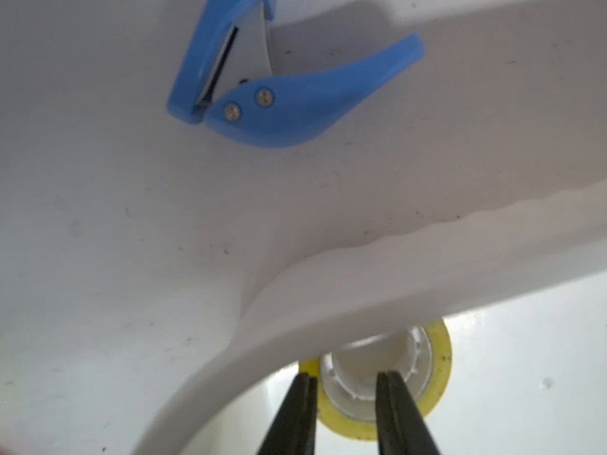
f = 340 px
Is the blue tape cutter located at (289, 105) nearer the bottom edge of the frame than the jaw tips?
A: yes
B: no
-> B: no
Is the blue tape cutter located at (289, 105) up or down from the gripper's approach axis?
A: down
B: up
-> B: up
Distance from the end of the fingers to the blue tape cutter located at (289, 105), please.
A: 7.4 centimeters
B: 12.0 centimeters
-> A: 7.4 centimeters
